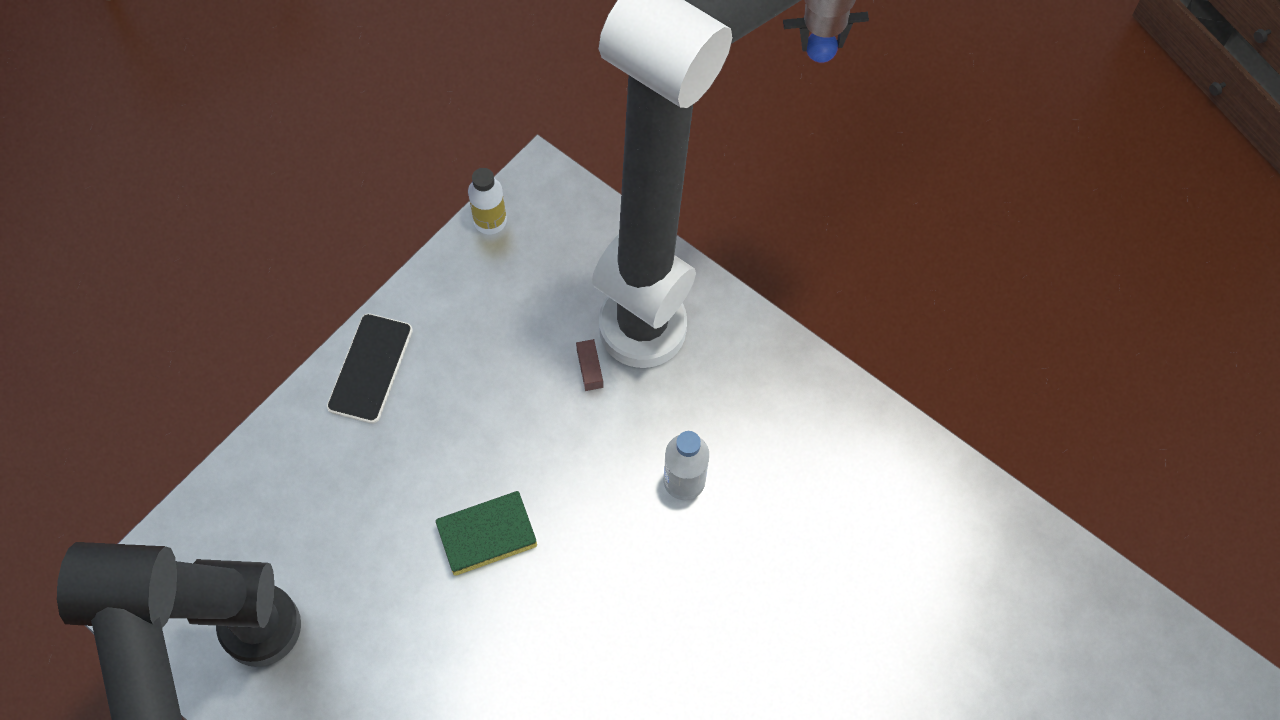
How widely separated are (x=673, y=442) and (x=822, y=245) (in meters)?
1.120

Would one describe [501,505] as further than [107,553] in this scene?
Yes

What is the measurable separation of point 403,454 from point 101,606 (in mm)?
665

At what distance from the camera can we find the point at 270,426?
194.1cm

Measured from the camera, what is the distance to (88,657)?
248.8cm

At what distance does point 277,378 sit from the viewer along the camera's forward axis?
2.712m

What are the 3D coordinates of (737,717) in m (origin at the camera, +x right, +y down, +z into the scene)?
(0.120, 0.442, 1.784)

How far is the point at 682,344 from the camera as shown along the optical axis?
78.40 inches

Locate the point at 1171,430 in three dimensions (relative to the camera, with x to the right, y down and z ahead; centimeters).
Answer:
(98.7, 13.1, 268.3)

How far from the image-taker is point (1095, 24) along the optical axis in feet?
10.086

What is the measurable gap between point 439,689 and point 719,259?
1263 millimetres

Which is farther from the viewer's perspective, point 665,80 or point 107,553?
point 665,80

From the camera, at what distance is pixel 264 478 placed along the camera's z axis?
191.0 centimetres

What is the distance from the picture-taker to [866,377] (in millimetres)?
1979

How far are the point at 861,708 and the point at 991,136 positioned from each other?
5.018 feet

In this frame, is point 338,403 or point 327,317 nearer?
point 338,403

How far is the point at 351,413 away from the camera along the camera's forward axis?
1941mm
